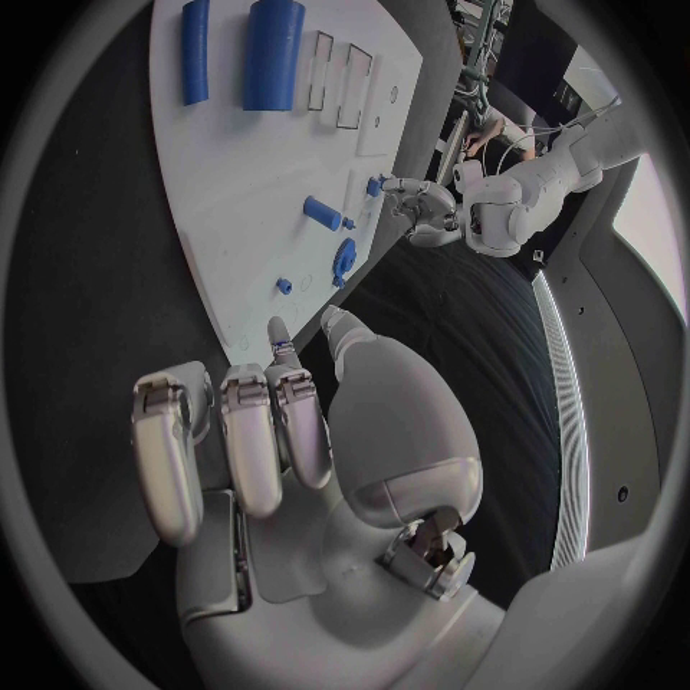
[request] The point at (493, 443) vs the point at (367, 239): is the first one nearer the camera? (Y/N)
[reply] N.
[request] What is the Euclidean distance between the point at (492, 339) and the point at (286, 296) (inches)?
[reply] 55.3 inches.
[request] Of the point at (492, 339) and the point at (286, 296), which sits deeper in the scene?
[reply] The point at (492, 339).
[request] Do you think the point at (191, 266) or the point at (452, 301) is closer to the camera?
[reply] The point at (191, 266).
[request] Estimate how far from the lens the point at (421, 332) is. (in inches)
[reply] 35.8 inches.
